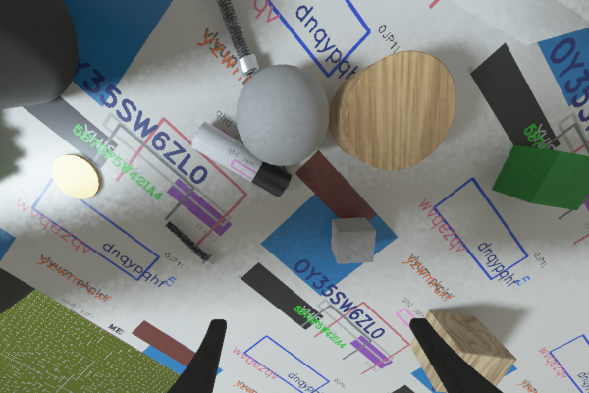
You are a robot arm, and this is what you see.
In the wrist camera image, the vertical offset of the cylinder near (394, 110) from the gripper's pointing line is 3 inches up.
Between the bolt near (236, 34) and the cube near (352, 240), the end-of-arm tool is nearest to the cube.
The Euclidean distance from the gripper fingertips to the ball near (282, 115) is 3 inches.
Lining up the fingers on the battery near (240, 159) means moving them 1 inch left and 2 inches up.
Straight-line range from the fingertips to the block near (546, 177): 5 inches.
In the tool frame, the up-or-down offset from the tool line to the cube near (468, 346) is 2 inches down.
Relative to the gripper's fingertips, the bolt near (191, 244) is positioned 3 inches left, 0 inches up and 2 inches forward.
